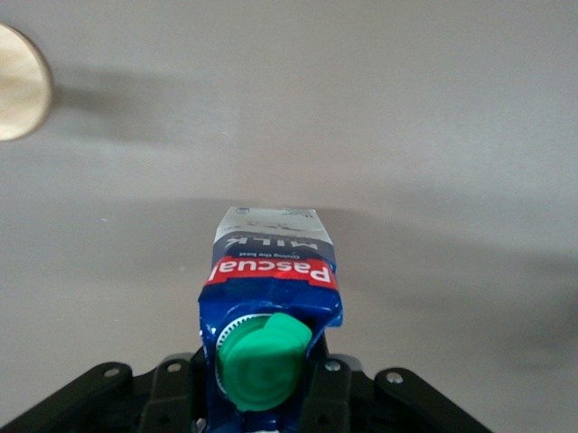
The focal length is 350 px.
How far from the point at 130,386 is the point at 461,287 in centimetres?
41.7

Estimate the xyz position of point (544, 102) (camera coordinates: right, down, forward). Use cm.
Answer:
(28.5, -13.3, 39.1)

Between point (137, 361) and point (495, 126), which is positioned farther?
point (137, 361)

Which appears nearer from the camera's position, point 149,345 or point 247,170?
point 247,170

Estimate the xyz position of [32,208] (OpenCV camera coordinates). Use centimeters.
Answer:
(-30.7, -1.4, 40.9)

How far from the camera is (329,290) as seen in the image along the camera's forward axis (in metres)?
0.134

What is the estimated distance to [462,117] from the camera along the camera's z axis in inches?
15.50

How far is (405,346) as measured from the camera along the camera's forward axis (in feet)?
1.464

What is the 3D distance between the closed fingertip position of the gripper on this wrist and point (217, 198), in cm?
27.1

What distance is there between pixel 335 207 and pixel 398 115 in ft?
0.409

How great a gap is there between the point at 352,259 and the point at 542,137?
0.849ft

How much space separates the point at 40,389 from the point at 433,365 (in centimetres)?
51.4

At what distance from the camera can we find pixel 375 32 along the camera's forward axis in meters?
0.376

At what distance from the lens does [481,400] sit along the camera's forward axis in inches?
18.21

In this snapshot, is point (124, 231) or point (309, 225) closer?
point (309, 225)

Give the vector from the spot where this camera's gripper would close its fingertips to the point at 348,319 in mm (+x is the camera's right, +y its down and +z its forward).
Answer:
(81, 62, 274)

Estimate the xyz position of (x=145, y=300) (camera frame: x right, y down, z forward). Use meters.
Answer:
(-0.181, 0.100, 0.432)

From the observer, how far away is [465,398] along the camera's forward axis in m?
0.462

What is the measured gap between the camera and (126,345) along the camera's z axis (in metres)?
0.443

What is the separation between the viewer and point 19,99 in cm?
37.8

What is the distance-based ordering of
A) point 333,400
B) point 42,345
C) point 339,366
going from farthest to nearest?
point 42,345, point 339,366, point 333,400

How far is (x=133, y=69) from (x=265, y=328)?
370 mm

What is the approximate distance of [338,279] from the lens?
1.406 ft

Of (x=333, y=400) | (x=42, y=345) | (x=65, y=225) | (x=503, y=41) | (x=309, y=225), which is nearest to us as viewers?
(x=333, y=400)

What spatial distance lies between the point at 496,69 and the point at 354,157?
0.600 feet

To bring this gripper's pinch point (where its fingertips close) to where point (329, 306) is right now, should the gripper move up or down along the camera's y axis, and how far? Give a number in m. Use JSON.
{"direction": "up", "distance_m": 0.031}

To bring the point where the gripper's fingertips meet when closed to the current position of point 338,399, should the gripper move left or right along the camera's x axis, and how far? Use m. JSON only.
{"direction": "right", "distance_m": 0.023}
